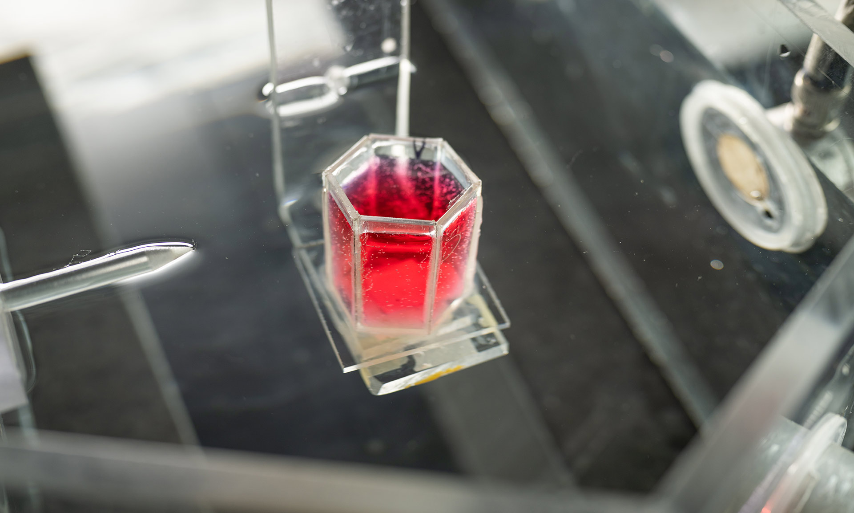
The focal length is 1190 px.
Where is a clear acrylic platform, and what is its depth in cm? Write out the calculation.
Location: (408, 352)
Opposite edges: (318, 314), (505, 352)
Size in pixels = √((505 - 318)² + (352 - 314)²) = 191 px
Actual size ≈ 3.0 cm
Distance = focal length × actual size / size in pixels = 1190 × 3.0 / 191 = 18.7 cm
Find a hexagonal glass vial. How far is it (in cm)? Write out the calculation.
Location: (400, 234)
Opposite edges: (396, 332), (403, 138)
Size in pixels = √((403 - 396)² + (332 - 138)²) = 194 px
Actual size ≈ 2.9 cm
Distance = focal length × actual size / size in pixels = 1190 × 2.9 / 194 = 17.8 cm
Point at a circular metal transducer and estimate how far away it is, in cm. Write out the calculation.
Location: (751, 169)
Opposite edges: (694, 89), (808, 246)
Size in pixels = √((808 - 694)² + (246 - 89)²) = 194 px
Actual size ≈ 3.4 cm
Distance = focal length × actual size / size in pixels = 1190 × 3.4 / 194 = 20.9 cm
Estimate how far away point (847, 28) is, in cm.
18.8
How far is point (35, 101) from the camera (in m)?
0.224
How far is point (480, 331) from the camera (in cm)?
18.8
